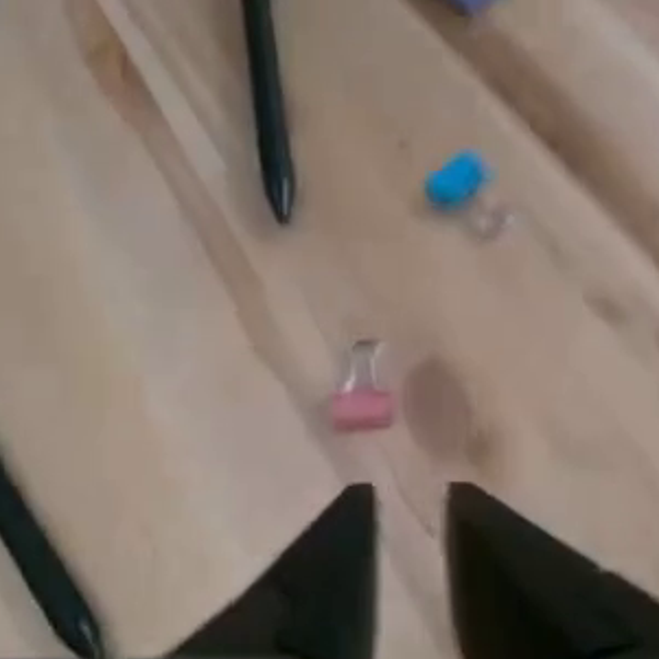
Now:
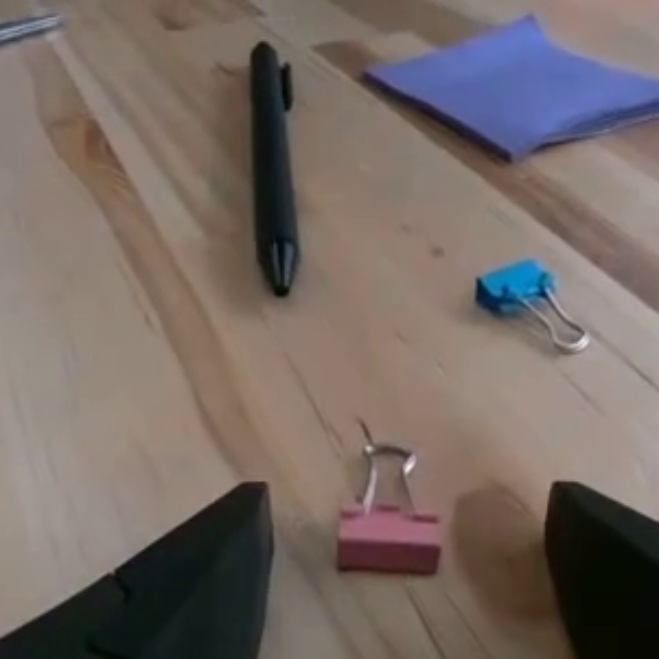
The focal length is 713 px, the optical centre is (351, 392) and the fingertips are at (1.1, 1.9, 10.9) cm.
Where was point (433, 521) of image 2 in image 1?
[388, 394]
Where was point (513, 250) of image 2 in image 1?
[462, 133]
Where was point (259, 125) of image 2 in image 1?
[249, 33]
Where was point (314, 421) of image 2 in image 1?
[314, 329]
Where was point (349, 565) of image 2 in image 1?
[339, 430]
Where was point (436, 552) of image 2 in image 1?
[390, 415]
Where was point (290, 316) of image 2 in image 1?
[294, 233]
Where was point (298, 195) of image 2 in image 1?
[289, 103]
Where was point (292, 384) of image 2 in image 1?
[299, 297]
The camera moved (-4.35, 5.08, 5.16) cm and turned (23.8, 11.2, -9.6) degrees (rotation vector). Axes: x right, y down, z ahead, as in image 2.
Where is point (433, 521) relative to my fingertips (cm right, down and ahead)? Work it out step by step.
In image 1: (388, 394)
Lens distortion: small
Without the rotation = (388, 394) rotated by (-23.8, -11.2, 9.6) degrees = (215, 704)
Parallax in x = 215 − 433 = -218 px
Pixels from centre = 215 − 351 = -136 px
Depth = (focal length × move right − pixels from centre × move ahead) / parallax = (713 × (-4.35) − (-136) × 5.16) / (-218) = (-3101.55 − (-701.76)) / (-218) = -2399.79 / (-218) = 11.0 cm
Right of the camera = (x − centre x) × depth / focal length = (433 − 351) × 11.0 / 713 = 1.3 cm
Down from the camera = (y − centre y) × depth / focal length = (521 − 392) × 11.0 / 713 = 2.0 cm
Offset = (right, down, depth) − fingertips = (1.3, 2.0, 11.0) − (1.1, 1.9, 10.9) = (0.2, 0.1, 0.1) cm
Is that point where the fingertips would close? yes
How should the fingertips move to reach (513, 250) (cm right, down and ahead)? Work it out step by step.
In image 1: (462, 133)
Lens distortion: small
Without the rotation = (462, 133) rotated by (-23.8, -11.2, 9.6) degrees = (333, 450)
Parallax in y = 450 − 250 = 200 px
Pixels from centre = 450 − 392 = 58 px
Depth = (focal length × move down − pixels from centre × move ahead) / parallax = (713 × 5.08 − 58 × 5.16) / 200 = (3622.04 − 299.28) / 200 = 3322.76 / 200 = 16.6 cm
Right of the camera = (x − centre x) × depth / focal length = (513 − 351) × 16.6 / 713 = 3.8 cm
Down from the camera = (y − centre y) × depth / focal length = (250 − 392) × 16.6 / 713 = -3.3 cm
Offset = (right, down, depth) − fingertips = (3.8, -3.3, 16.6) − (1.1, 1.9, 10.9) = (2.7, -5.2, 5.7) cm
Is that point where the fingertips would close? no
